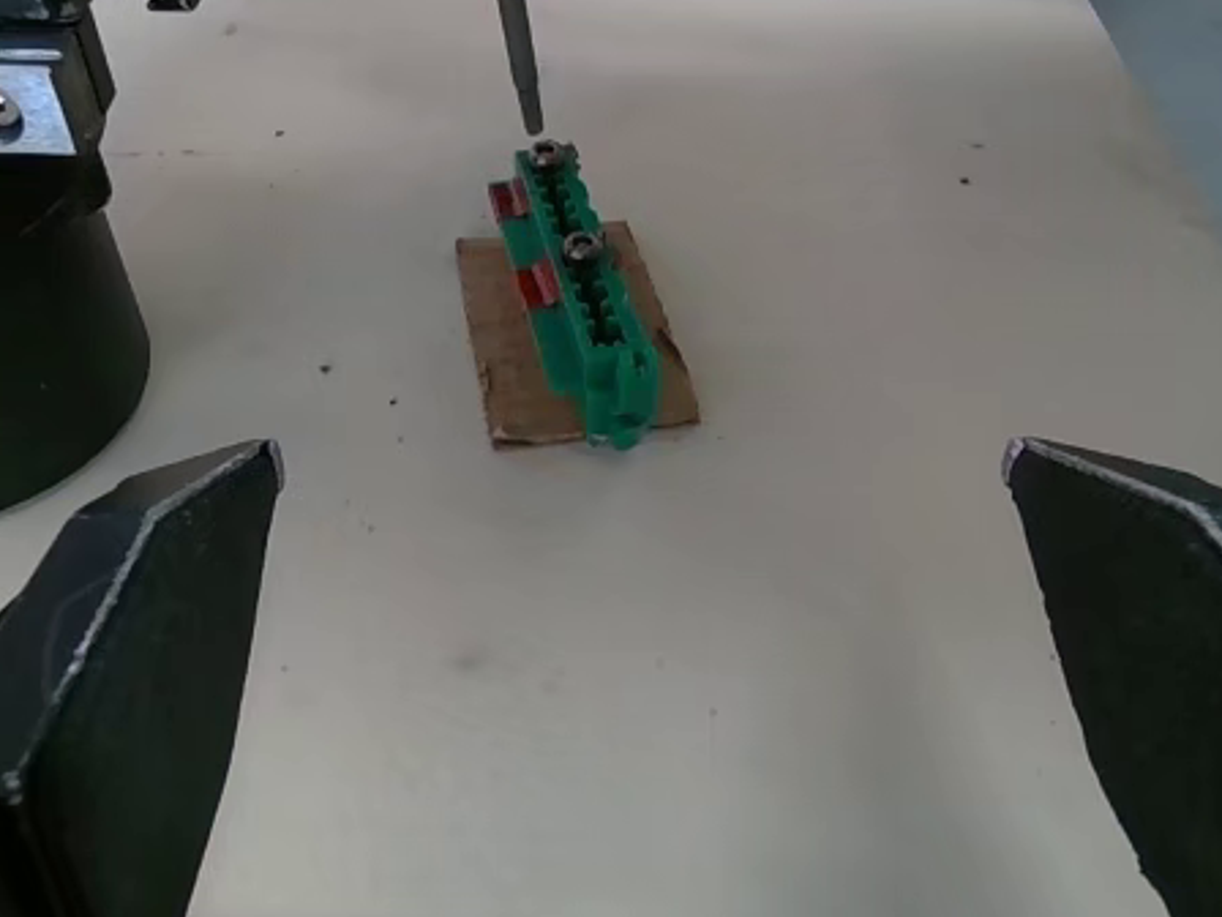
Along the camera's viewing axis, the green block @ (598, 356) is 5 in out.
